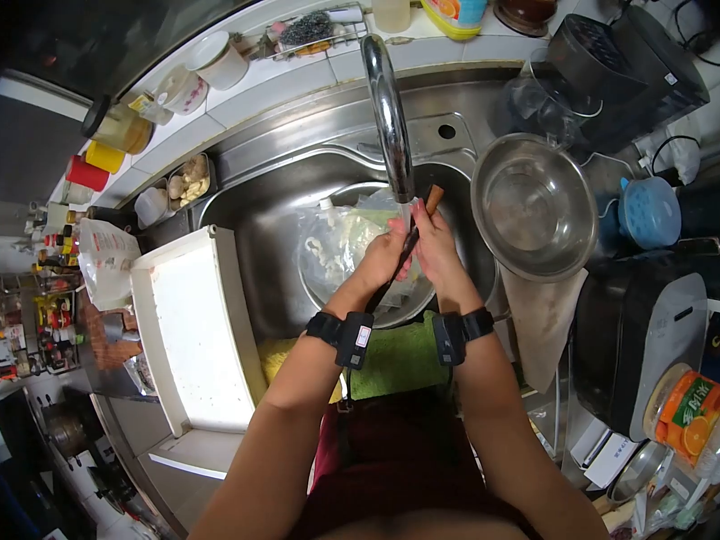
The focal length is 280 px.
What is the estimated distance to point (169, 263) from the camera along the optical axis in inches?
21.28

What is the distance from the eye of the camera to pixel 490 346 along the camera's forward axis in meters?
0.329

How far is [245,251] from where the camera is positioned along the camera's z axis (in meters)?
0.707

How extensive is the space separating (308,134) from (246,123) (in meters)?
0.136

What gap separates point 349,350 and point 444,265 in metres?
0.174

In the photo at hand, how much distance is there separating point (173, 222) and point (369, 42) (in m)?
0.616

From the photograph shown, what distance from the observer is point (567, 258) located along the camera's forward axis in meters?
0.375

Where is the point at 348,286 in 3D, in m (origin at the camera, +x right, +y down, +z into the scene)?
(-0.016, 0.023, 0.394)

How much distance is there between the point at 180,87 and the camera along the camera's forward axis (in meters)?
0.335

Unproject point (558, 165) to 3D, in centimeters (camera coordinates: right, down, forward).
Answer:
(35.9, -19.5, 38.5)

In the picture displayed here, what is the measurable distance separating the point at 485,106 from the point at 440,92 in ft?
0.379

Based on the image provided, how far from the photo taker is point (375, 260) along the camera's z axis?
15.96 inches

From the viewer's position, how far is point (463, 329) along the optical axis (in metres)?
0.343

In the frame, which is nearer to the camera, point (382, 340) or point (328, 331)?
point (328, 331)

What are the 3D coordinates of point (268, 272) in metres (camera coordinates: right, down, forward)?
(-0.252, 0.005, 0.741)

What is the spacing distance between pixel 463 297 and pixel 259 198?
561 mm

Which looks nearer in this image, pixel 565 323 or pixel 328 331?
pixel 328 331

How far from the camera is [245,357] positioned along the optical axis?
45.8 centimetres

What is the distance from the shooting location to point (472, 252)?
0.587 m

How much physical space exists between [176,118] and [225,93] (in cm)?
13.4
